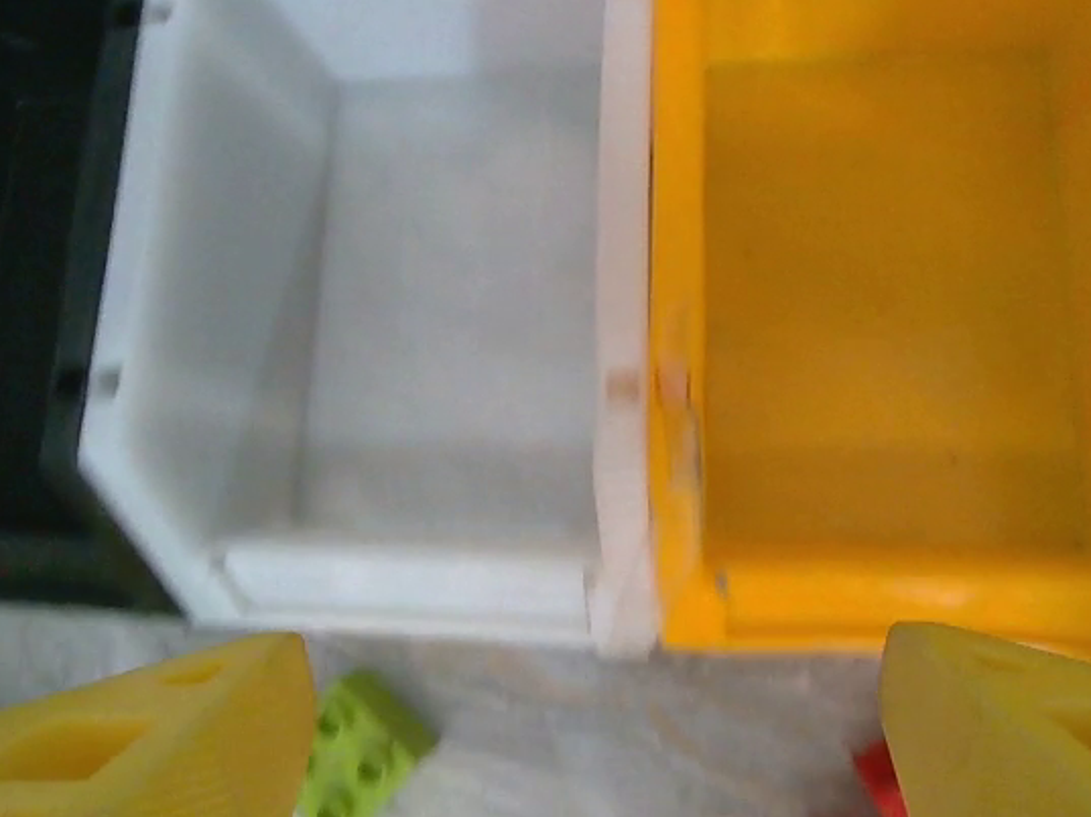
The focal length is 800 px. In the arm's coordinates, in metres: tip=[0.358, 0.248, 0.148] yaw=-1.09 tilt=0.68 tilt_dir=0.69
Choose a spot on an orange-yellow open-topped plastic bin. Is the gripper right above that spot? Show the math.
Orange-yellow open-topped plastic bin: at (943, 133)
Going straight down, the gripper lands at: (660, 610)
Gap right in the image ≈ 0.085 m
Gap up in the image ≈ 0.130 m
Image right, in the arm's axes = (cos(yaw), sin(yaw)) = (cos(-1.09), sin(-1.09)) = (0.462, -0.887)
Image up, in the arm's axes = (-sin(yaw), cos(yaw)) = (0.887, 0.462)
Move = gap right * image right + gap up * image up = 0.085 * (0.462, -0.887) + 0.130 * (0.887, 0.462) = (0.155, -0.015) m
Target = tip + move = (0.358, 0.248) + (0.155, -0.015) = (0.513, 0.233) m
Length of the move = sqrt(0.155^2 + (-0.015)^2) = 0.156 m
Lined up (within 0.02 m)? 0.156 >= 0.02, so no
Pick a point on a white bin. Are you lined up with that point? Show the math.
White bin: at (366, 407)
Going straight down, the gripper lands at: (660, 610)
Gap right in the image ≈ -0.091 m
Gap up in the image ≈ 0.057 m
Image right, in the arm's axes = (cos(yaw), sin(yaw)) = (cos(-1.09), sin(-1.09)) = (0.462, -0.887)
Image up, in the arm's axes = (-sin(yaw), cos(yaw)) = (0.887, 0.462)
Move = gap right * image right + gap up * image up = -0.091 * (0.462, -0.887) + 0.057 * (0.887, 0.462) = (0.009, 0.107) m
Target = tip + move = (0.358, 0.248) + (0.009, 0.107) = (0.367, 0.355) m
Length of the move = sqrt(0.009^2 + 0.107^2) = 0.107 m
Lined up (within 0.02 m)? 0.107 >= 0.02, so no
